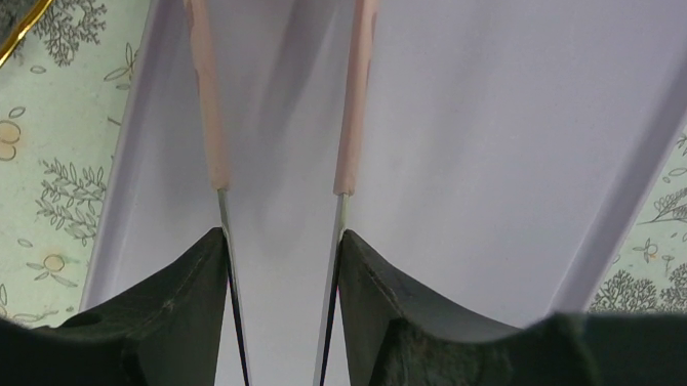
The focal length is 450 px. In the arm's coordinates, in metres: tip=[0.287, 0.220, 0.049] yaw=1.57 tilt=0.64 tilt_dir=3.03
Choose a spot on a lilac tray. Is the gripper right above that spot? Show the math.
Lilac tray: pixel (544, 45)
Where the gripper would land: (276, 202)
Gap right in the image ~ 0.113 m
Gap up in the image ~ 0.065 m
Image right, in the arm's axes = (cos(yaw), sin(yaw)) = (cos(1.57), sin(1.57)) = (0.001, 1.000)
Image up, in the arm's axes = (-sin(yaw), cos(yaw)) = (-1.000, 0.001)
Move = gap right * image right + gap up * image up = 0.113 * (0.001, 1.000) + 0.065 * (-1.000, 0.001) = (-0.065, 0.113) m
Target = tip + move = (0.287, 0.220) + (-0.065, 0.113) = (0.222, 0.333) m
Distance to move = sqrt((-0.065)**2 + 0.113**2) = 0.130 m
Lined up (within 0.02 m)? 0.130 >= 0.02, so no
